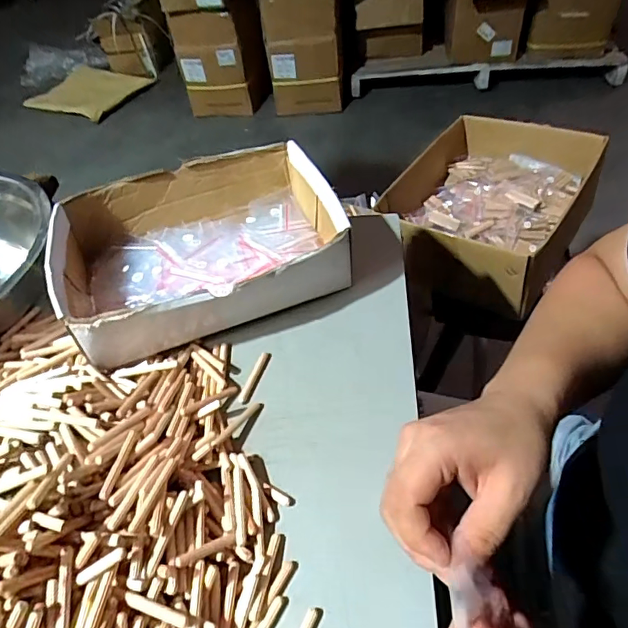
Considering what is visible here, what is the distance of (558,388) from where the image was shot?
30.9 cm

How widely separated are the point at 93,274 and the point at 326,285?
22.3 centimetres

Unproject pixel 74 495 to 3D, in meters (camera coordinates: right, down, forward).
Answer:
(-0.140, 0.106, 0.294)

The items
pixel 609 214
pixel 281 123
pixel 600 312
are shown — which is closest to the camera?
pixel 600 312

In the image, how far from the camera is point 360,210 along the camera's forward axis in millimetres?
965

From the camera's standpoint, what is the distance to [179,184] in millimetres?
501

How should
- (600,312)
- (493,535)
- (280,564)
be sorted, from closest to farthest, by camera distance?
(493,535) < (280,564) < (600,312)

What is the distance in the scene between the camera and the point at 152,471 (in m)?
0.317

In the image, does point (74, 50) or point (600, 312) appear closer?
point (600, 312)

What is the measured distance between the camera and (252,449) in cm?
36.5

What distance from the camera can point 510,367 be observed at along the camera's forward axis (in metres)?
0.334

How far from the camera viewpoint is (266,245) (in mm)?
471

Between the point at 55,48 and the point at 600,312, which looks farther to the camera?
the point at 55,48

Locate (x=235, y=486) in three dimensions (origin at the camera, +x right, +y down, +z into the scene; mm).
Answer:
(-53, 116, 337)

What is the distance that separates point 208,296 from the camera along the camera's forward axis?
0.375 meters

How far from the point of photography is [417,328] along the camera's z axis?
87.0 centimetres

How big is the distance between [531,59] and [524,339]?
2128 mm

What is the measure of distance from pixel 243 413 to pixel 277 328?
0.276 feet

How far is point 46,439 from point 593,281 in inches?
16.58

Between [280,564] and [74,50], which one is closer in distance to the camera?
[280,564]

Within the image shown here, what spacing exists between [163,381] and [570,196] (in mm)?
675

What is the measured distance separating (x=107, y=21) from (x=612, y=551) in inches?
103.40

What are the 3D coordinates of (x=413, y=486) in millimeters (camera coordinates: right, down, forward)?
(50, 87, 251)
